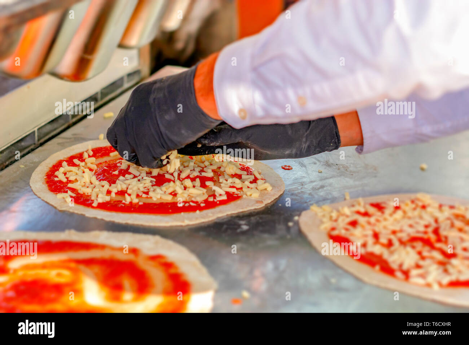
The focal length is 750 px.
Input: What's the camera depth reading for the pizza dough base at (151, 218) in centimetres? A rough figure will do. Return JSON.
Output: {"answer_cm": 92}
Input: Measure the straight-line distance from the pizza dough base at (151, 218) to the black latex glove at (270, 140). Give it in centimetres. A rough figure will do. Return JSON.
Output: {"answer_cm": 19}
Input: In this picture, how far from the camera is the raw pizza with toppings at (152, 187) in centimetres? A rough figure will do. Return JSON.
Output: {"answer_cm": 98}
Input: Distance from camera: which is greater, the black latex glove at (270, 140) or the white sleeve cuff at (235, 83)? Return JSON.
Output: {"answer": "black latex glove"}
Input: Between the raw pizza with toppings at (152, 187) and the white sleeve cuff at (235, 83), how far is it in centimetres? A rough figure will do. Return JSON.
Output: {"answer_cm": 21}
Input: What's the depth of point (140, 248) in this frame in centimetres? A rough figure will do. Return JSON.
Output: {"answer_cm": 87}
